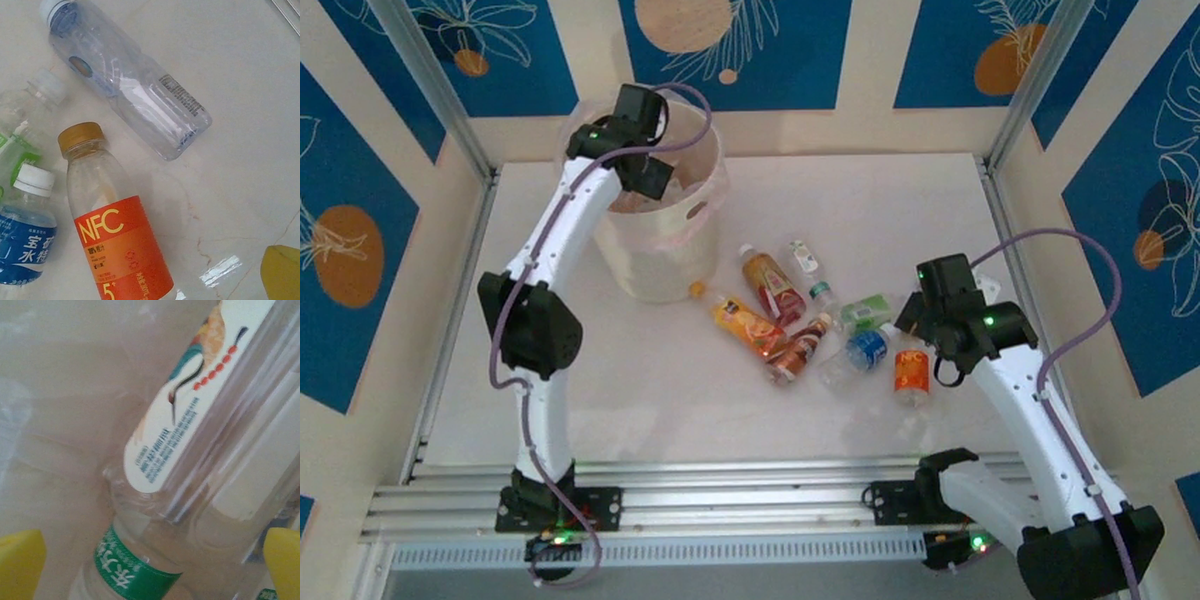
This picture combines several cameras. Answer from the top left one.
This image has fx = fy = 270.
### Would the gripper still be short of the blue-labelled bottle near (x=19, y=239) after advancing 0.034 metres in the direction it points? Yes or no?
yes

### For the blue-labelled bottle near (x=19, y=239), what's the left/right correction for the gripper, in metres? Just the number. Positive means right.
-0.079

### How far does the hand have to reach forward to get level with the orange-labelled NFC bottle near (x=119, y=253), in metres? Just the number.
0.074

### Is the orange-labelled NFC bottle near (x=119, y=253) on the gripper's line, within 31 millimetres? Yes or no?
no

